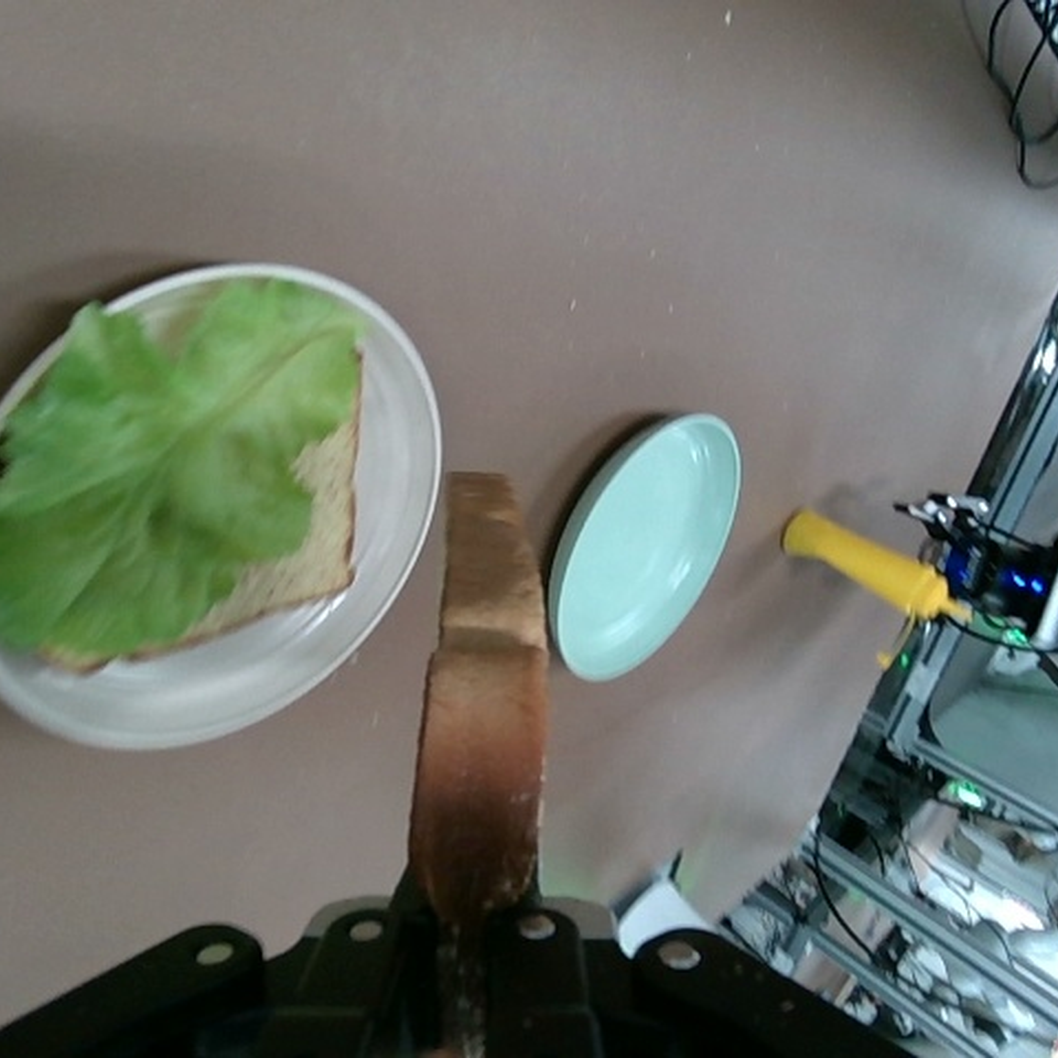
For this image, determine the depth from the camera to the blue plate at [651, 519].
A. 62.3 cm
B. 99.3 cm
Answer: A
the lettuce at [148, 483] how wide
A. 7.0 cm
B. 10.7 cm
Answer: B
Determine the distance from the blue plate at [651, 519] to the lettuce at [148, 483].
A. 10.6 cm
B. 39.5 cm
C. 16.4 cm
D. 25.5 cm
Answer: B
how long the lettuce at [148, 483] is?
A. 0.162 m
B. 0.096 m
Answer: A
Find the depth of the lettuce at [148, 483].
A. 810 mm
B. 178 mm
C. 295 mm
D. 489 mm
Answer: C
